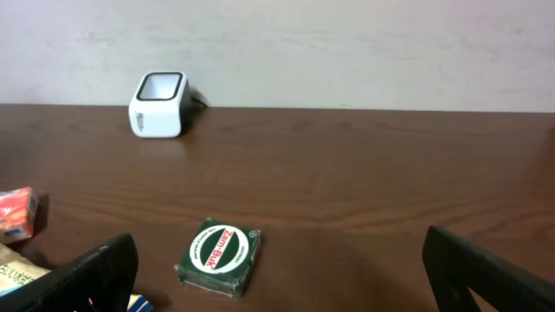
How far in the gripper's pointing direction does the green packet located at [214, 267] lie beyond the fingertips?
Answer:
11.3 centimeters along the approach axis.
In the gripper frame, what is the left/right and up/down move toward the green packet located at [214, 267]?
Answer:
It's 5.4 centimeters to the left and 12.3 centimeters down.
